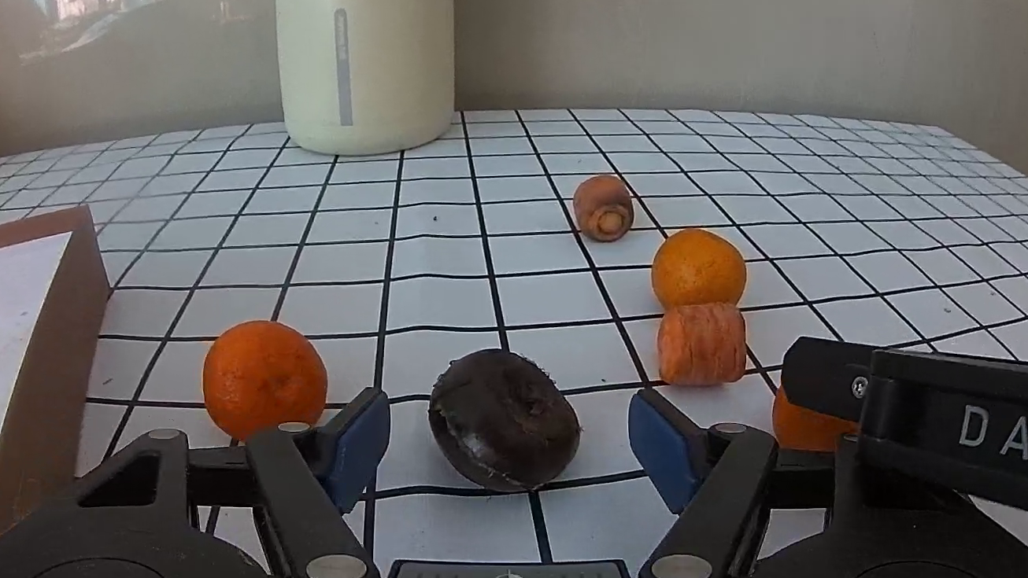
After swapping the positions of the small orange fruit seen at 263,373 and the dark brown round fruit seen at 499,416 in an editor, which side of the dark brown round fruit seen at 499,416 is the small orange fruit seen at 263,373 on, left or right?

right

If x-coordinates increased from the right edge toward the left edge, would the small orange fruit seen at 263,373 have a lower x-coordinate than the dark brown round fruit seen at 499,416?

no

